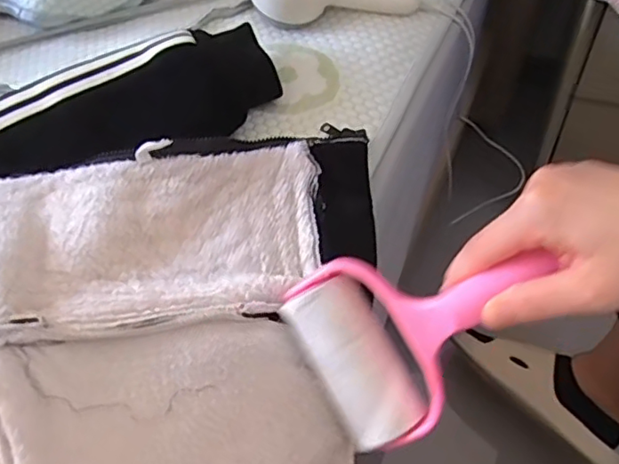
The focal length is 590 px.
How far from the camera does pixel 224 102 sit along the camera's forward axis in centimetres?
53.4

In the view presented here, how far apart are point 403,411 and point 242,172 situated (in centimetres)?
21.8

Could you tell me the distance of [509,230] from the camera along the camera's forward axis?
309 millimetres

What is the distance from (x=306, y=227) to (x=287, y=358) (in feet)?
0.37

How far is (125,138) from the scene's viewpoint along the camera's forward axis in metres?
0.52

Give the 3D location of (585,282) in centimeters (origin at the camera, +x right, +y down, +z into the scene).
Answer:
(13.2, 2.4, 28.7)

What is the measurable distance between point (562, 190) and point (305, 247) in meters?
0.20

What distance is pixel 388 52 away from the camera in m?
0.57

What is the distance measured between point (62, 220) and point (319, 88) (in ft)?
0.84

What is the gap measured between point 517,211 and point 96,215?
282 mm

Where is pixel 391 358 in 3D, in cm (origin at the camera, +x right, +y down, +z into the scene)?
(4.9, 7.6, 36.1)

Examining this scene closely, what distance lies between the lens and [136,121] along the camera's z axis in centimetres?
52.3

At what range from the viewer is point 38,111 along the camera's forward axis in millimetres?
502

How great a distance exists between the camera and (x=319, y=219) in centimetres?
45.4

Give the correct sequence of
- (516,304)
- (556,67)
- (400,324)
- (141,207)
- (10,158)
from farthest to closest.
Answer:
1. (556,67)
2. (10,158)
3. (141,207)
4. (400,324)
5. (516,304)

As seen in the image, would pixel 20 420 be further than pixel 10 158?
No

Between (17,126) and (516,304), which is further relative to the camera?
(17,126)

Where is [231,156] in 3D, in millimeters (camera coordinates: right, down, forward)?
(-62, -61, 469)

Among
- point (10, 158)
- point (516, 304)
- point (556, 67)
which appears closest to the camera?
point (516, 304)

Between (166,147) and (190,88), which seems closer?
(166,147)

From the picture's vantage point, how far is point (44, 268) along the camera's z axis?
39.1 cm

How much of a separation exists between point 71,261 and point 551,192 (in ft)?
0.98

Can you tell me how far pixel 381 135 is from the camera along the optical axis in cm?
53.2
